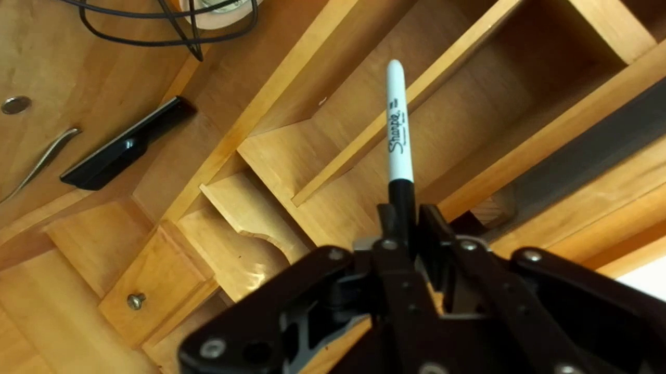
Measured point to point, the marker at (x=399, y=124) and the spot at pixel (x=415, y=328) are 128 mm apart.
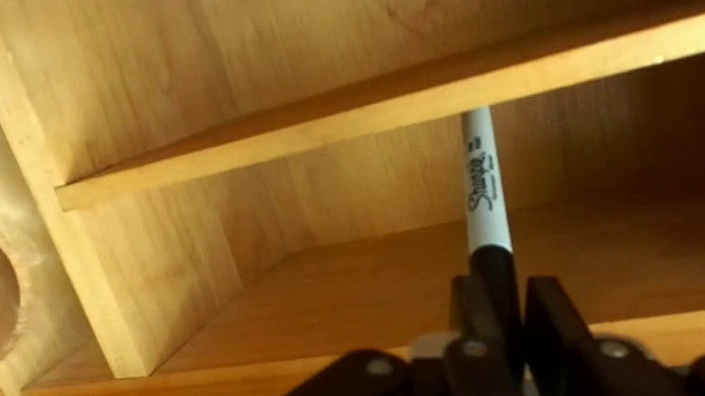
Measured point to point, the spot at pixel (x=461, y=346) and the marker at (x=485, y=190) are 71 mm apart.
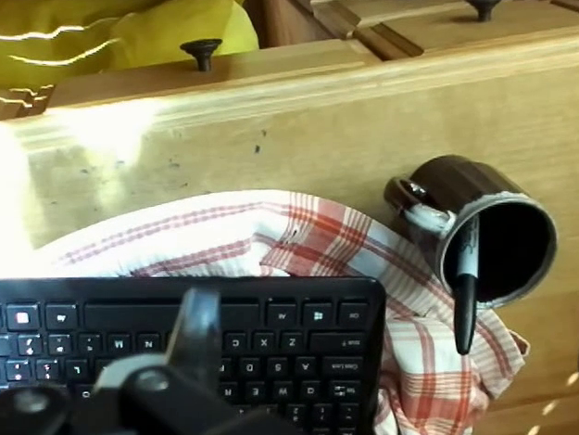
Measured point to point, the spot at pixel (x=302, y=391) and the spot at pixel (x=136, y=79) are 247 mm apart.
